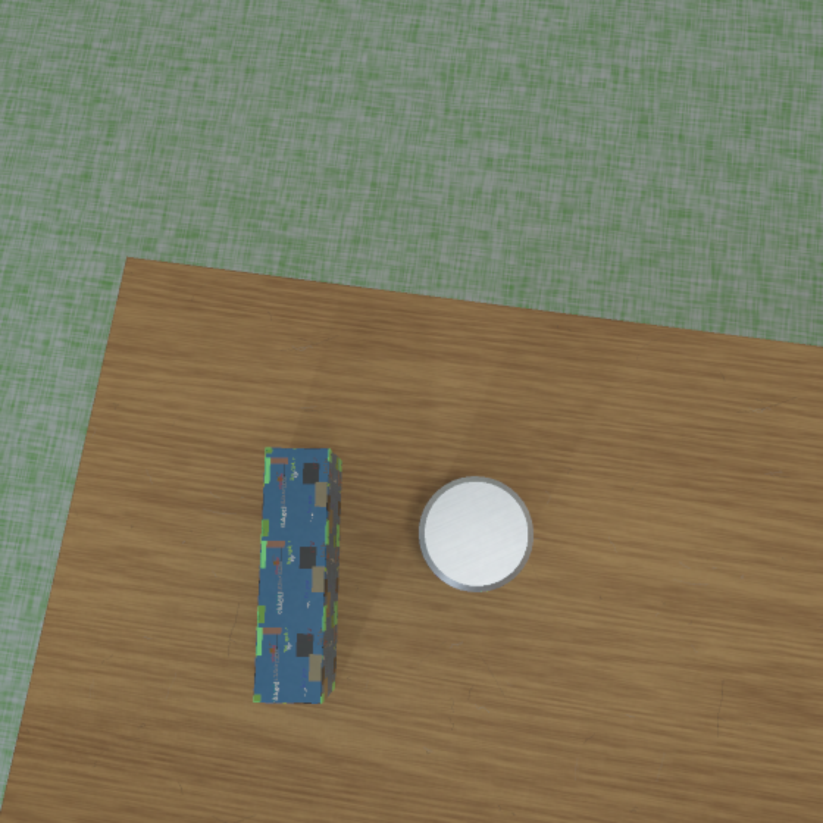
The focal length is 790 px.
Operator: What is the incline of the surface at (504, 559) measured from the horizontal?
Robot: 0 degrees.
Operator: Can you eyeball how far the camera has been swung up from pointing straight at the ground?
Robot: 11 degrees.
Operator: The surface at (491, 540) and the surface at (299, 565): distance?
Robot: 14 centimeters.
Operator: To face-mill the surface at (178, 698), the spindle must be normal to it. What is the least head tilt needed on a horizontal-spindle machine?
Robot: 90 degrees.
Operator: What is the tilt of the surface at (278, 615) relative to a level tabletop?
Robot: 0 degrees.
